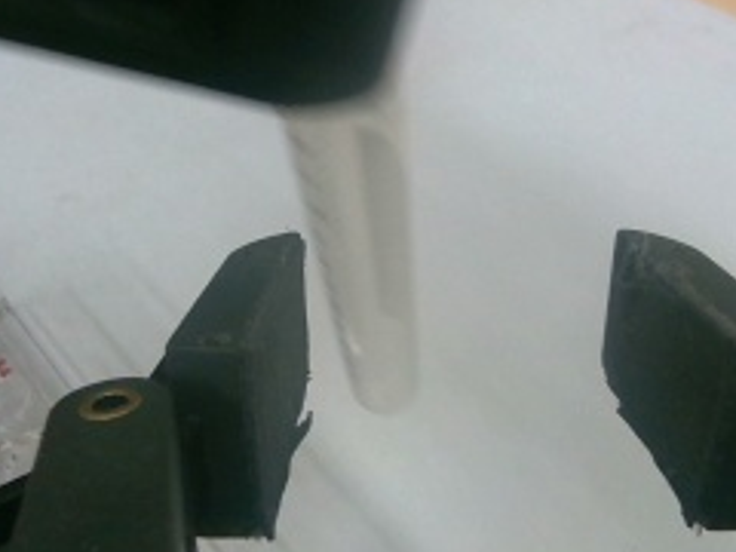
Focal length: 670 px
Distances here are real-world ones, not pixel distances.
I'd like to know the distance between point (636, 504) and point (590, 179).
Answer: around 13.2 cm
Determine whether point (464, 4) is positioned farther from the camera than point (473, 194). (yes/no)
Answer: yes
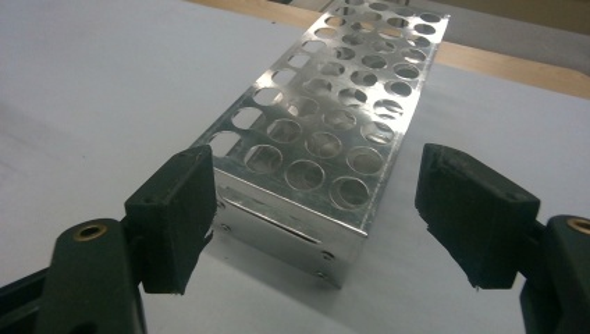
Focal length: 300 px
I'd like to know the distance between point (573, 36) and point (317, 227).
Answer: around 250.3 cm
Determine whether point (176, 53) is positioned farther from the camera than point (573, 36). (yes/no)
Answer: no
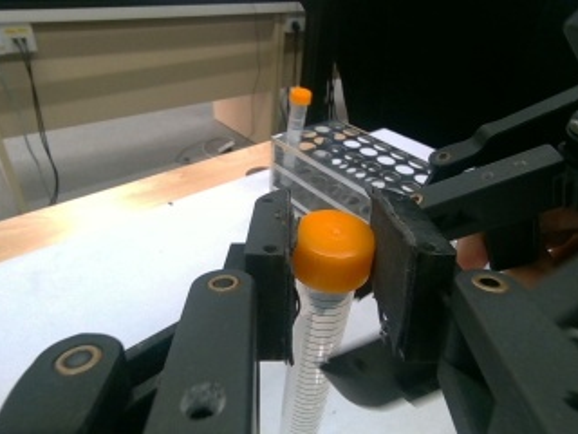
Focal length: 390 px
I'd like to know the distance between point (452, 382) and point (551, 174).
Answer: around 8.3 cm
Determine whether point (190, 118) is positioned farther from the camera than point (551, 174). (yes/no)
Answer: yes
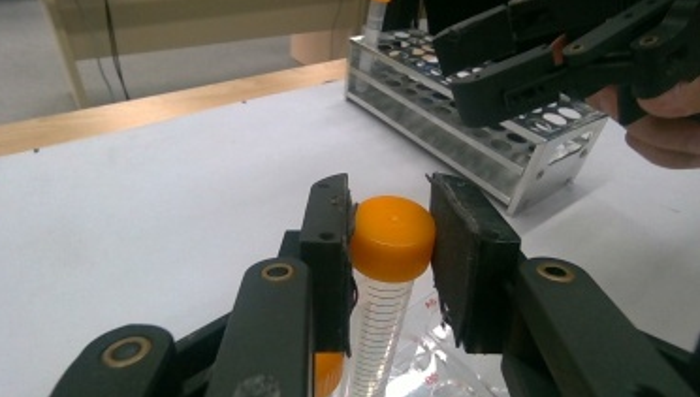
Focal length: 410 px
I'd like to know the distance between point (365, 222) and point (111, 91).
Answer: around 168.0 cm
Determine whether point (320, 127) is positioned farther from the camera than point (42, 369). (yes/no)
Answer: yes
